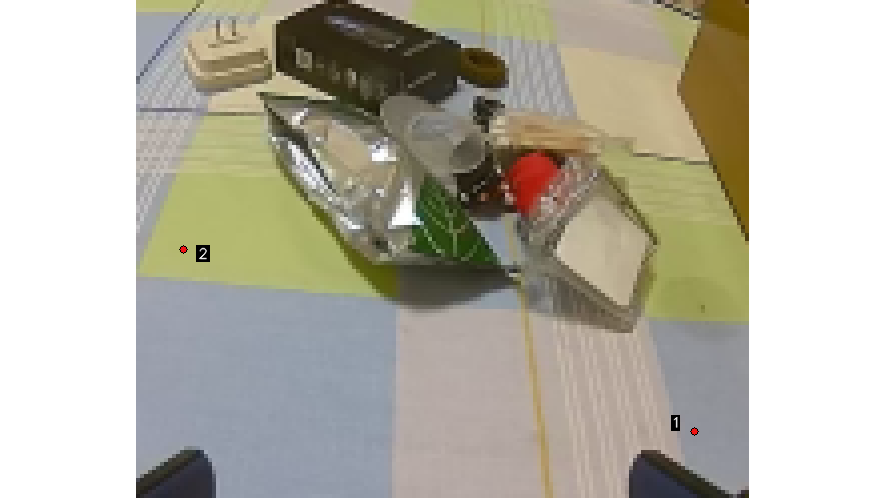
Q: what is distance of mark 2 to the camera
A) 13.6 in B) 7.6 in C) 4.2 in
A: A
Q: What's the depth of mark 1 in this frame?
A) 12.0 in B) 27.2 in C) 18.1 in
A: A
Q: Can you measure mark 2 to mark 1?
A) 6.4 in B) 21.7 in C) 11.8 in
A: C
